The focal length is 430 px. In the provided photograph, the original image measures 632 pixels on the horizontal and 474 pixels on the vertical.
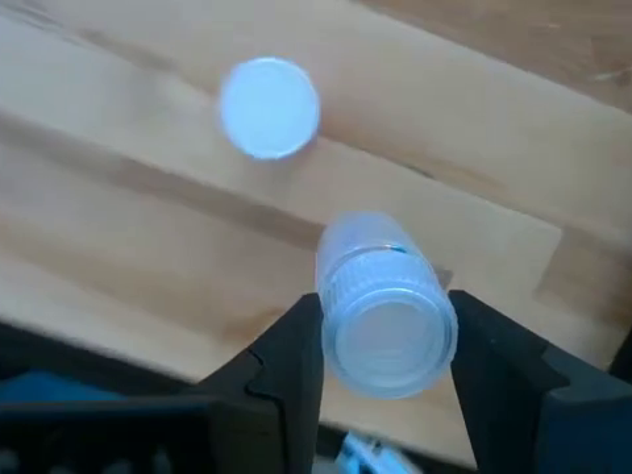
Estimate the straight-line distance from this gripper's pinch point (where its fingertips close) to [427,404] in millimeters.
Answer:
128

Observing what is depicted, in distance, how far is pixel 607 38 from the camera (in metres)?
0.164

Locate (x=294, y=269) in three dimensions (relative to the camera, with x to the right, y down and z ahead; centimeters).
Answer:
(-0.9, 1.5, 19.6)

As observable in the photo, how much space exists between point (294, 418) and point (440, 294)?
4.3cm

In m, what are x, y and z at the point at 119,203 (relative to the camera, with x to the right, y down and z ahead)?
(-0.085, -0.015, 0.193)

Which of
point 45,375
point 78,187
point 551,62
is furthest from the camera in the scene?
point 45,375

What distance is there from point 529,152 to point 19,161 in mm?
219

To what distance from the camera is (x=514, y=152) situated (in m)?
0.178

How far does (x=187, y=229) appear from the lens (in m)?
0.194

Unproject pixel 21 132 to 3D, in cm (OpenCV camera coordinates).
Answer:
(-12.3, -4.4, 18.7)

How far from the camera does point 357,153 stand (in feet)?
0.596

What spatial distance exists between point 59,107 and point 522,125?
0.193 metres

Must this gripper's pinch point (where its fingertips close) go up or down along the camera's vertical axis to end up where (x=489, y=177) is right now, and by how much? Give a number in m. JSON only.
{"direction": "up", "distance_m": 0.045}

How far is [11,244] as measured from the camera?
20.1 centimetres

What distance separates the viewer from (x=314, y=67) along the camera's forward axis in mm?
174

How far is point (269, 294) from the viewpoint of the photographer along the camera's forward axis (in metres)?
0.200

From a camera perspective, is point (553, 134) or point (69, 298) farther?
point (69, 298)

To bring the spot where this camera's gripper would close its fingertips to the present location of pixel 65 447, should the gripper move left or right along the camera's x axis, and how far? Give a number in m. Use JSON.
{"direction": "left", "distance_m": 0.040}

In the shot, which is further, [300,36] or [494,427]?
[300,36]

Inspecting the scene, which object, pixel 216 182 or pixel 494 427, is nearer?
pixel 494 427

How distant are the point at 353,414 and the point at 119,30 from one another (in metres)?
0.201

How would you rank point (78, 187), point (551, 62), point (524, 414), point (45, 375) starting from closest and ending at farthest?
point (524, 414) → point (551, 62) → point (78, 187) → point (45, 375)

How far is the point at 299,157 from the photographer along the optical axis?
0.183 meters

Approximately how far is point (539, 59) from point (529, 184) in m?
0.051

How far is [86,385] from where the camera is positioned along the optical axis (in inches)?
8.40

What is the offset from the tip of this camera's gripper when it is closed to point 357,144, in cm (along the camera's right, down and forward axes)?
(-0.1, -5.8, 7.3)

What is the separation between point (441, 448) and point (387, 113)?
0.559 feet
